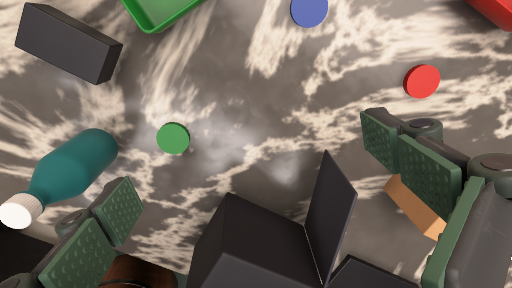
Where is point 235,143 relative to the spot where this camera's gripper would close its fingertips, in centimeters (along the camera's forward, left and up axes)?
(23.6, 2.3, 1.1)

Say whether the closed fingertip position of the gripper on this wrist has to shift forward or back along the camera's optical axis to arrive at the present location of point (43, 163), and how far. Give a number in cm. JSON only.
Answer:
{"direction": "forward", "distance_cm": 12.7}

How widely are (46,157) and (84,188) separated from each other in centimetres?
4.9

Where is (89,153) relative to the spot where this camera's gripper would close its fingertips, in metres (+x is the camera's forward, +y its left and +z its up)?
(0.163, 0.188, 0.000)

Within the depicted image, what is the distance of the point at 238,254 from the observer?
325 mm

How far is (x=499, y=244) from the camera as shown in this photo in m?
0.07

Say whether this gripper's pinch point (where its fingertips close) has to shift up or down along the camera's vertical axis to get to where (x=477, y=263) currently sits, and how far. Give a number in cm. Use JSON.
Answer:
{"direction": "down", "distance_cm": 1.7}

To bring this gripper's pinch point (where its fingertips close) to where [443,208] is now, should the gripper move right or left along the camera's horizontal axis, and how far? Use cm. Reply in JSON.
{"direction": "right", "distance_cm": 7.2}

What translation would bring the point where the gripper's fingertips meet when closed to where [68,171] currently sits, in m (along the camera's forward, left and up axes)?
(0.130, 0.191, -0.018)

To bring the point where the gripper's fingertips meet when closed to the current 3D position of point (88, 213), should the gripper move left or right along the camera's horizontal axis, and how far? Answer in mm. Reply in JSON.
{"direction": "left", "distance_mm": 74}

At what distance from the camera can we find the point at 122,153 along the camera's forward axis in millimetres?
404

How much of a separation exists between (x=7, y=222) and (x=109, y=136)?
6.13 inches

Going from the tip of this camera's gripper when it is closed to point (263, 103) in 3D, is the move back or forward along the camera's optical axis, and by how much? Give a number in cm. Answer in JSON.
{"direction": "forward", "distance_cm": 21.6}

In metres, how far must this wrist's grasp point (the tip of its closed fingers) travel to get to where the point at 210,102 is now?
0.23

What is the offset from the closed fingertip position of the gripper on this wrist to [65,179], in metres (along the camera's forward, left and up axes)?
(0.125, 0.191, -0.026)

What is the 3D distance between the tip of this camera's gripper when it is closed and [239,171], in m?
0.26

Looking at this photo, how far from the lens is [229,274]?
32.6cm

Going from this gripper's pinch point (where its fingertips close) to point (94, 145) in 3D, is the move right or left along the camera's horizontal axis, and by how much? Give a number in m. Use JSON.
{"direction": "left", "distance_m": 0.191}

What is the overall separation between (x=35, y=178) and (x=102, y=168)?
7.6cm

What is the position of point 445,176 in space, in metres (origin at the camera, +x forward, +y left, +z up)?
(0.096, -0.063, -0.011)
